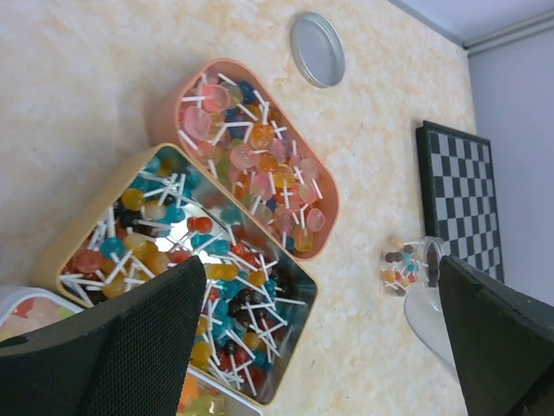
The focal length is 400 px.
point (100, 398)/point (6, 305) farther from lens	Point (6, 305)
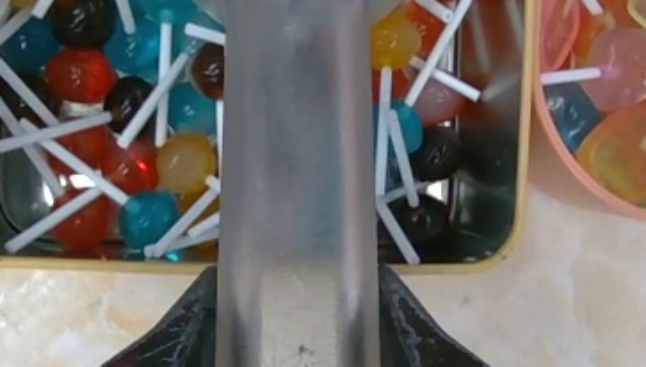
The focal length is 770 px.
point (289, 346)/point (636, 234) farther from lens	Point (636, 234)
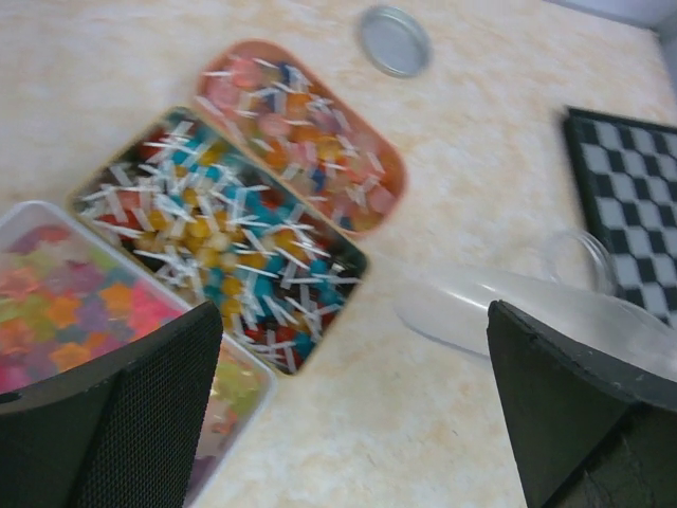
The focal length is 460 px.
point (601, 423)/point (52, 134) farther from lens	Point (52, 134)
